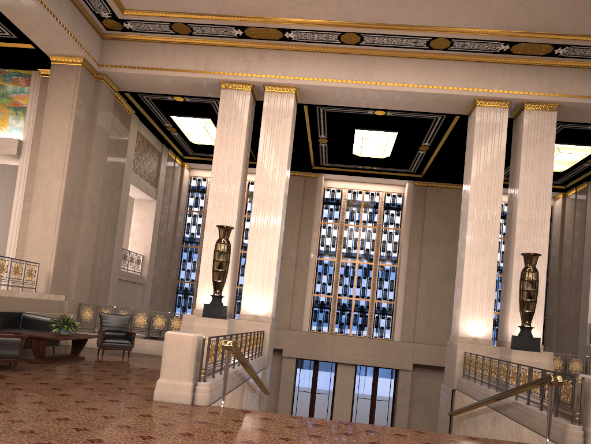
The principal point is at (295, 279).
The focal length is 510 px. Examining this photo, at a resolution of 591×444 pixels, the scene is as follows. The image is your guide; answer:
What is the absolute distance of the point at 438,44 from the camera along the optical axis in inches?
428

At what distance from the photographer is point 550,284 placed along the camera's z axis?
17838mm

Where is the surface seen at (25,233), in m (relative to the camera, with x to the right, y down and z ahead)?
(-6.26, -1.08, 11.80)

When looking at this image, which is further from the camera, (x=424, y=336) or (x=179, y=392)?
(x=424, y=336)

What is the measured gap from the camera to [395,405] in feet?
56.9

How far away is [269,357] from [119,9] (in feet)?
26.7

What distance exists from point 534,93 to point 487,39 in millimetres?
1626

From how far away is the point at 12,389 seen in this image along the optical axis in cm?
567

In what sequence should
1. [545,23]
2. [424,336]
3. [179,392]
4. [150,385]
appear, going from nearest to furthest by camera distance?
1. [179,392]
2. [150,385]
3. [545,23]
4. [424,336]

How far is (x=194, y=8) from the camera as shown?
34.8 feet

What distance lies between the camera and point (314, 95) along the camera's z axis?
11.9 metres

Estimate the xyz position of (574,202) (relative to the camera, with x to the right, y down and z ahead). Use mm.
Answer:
(9245, -2594, 16847)

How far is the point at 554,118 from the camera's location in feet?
36.5

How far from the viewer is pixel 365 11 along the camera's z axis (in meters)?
10.1

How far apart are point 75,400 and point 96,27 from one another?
9.50 meters

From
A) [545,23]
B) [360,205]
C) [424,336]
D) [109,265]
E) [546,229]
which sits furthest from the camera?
[360,205]

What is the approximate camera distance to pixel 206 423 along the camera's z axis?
500 cm

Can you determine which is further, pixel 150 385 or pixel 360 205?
pixel 360 205

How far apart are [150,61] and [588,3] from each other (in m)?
9.04

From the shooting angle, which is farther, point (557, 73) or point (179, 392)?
point (557, 73)

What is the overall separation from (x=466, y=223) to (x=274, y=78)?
5374mm

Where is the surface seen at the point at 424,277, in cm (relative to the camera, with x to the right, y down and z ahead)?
(448, -11, 1767)

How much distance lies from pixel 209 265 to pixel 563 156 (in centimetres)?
1019
